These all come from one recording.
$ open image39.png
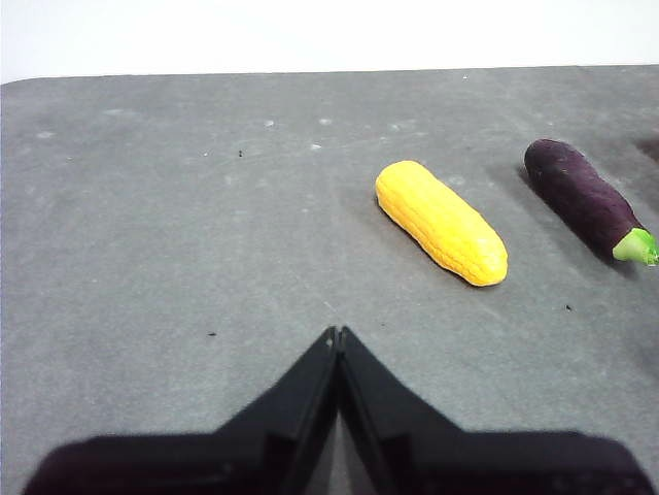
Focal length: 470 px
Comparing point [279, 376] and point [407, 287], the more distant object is point [407, 287].
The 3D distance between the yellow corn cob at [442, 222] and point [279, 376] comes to 14.9 cm.
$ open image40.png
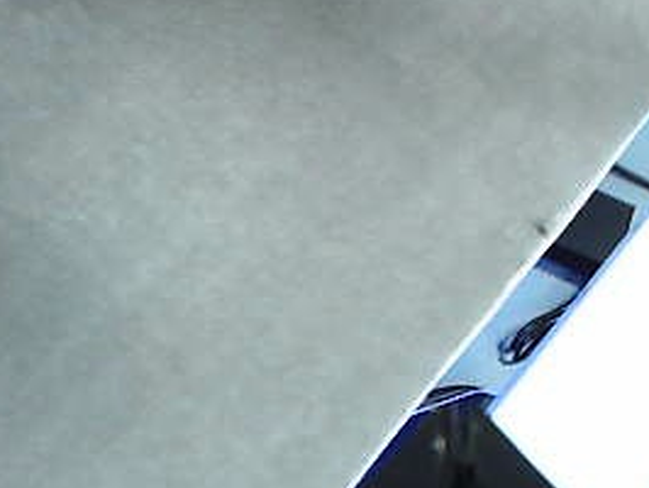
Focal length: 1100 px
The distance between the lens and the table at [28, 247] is 43.5 cm.
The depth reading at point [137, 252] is 44.3 cm.
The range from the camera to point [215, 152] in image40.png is 46.1 cm.
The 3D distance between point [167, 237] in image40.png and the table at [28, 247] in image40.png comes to 5.1 cm.
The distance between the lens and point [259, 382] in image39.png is 24.4 cm.
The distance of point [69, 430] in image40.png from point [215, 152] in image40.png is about 12.3 cm.
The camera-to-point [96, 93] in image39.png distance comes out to 59.8 cm.
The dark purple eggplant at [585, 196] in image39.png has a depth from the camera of 34.8 cm.
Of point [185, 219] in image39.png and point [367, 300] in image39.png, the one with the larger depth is point [185, 219] in image39.png.
